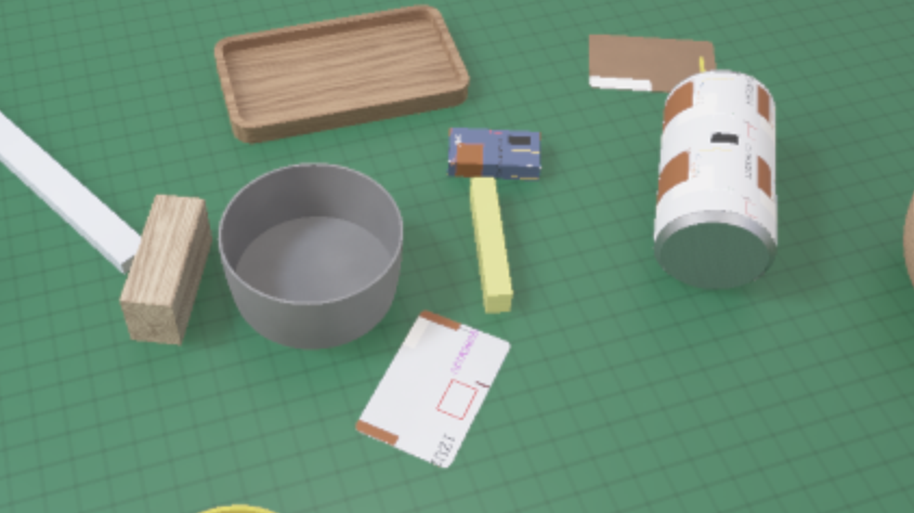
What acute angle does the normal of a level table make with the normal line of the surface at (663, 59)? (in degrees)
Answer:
about 0°
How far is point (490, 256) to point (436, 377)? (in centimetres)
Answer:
about 8.0 centimeters
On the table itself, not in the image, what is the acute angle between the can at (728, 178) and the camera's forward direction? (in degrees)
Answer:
about 6°
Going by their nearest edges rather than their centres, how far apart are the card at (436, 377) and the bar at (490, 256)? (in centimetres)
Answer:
about 1.4 centimeters
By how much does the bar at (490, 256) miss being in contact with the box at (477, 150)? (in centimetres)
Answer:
about 1.3 centimeters
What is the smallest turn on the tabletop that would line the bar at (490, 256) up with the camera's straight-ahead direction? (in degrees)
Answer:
about 9°
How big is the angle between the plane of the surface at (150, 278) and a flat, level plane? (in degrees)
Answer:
about 0°
